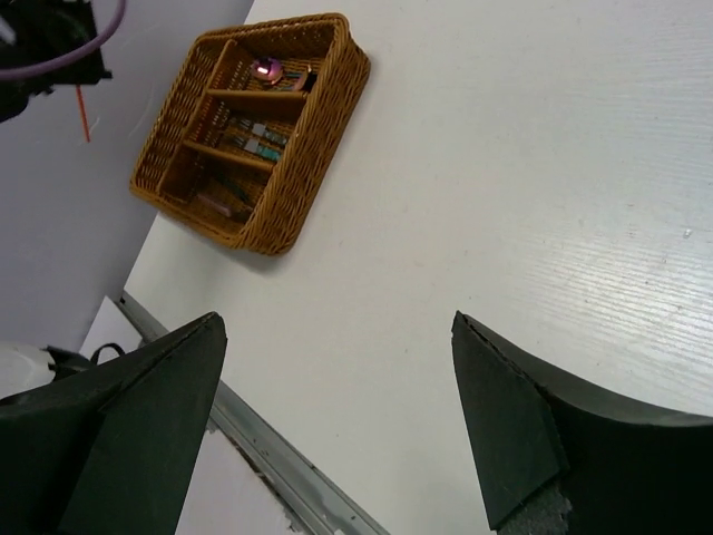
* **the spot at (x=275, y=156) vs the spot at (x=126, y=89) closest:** the spot at (x=275, y=156)
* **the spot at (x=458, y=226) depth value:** 38.4 cm
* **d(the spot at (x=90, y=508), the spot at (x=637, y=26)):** 44.1 cm
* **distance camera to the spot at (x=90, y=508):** 7.5 cm
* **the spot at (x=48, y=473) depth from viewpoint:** 6.3 cm
